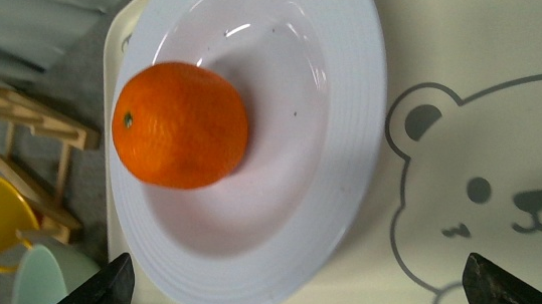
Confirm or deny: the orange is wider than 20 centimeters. No.
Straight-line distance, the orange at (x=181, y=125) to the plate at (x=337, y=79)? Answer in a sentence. The real-world distance between the orange and the plate is approximately 7.6 centimeters.
